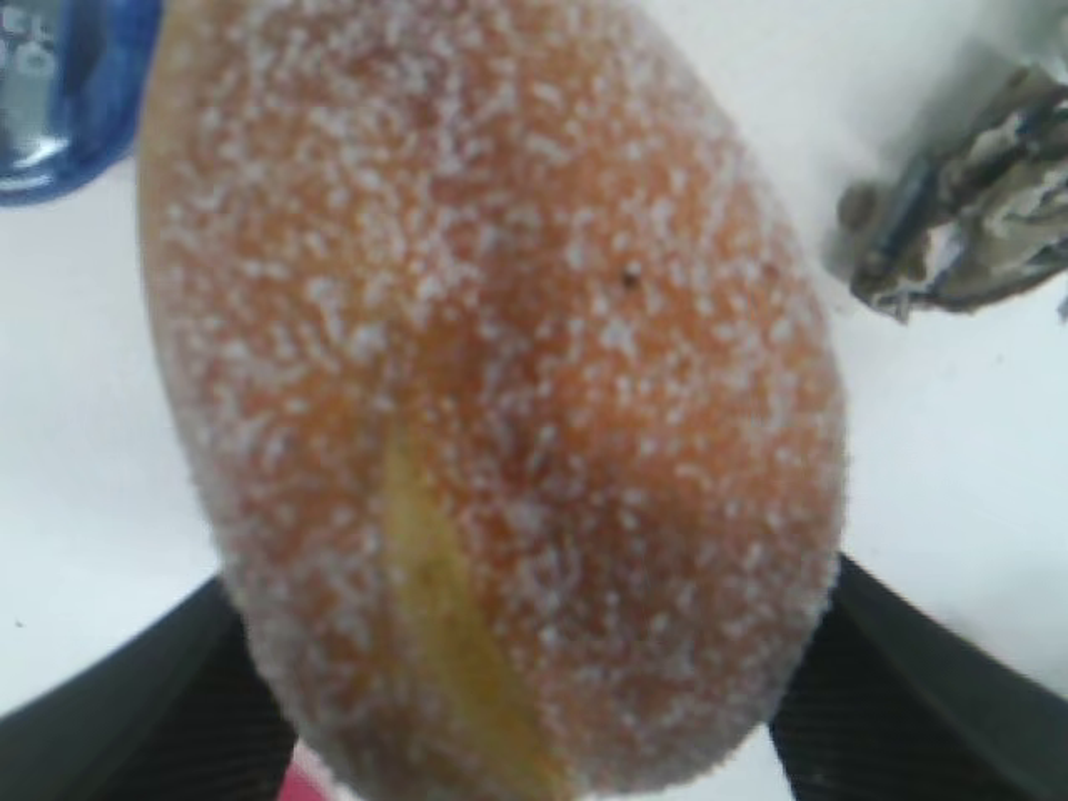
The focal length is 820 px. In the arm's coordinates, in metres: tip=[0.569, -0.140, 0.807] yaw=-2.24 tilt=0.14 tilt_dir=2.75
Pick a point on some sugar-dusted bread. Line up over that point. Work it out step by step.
Sugar-dusted bread: at (501, 384)
Spot straight below the gripper: (523, 478)
Gap right in the image: about -0.004 m
Gap up in the image: about 0.048 m
Image right, in the arm's axes = (cos(yaw), sin(yaw)) = (cos(-2.24), sin(-2.24)) = (-0.620, -0.784)
Image up, in the arm's axes = (-sin(yaw), cos(yaw)) = (0.784, -0.620)
Move = gap right * image right + gap up * image up = -0.004 * (-0.620, -0.784) + 0.048 * (0.784, -0.620) = (0.040, -0.027) m
Goal = tip + move = (0.569, -0.140) + (0.040, -0.027) = (0.609, -0.167) m
Length of the move = sqrt(0.040^2 + (-0.027)^2) = 0.048 m
Already lined up (within 0.02 m)? 0.048 >= 0.02, so no
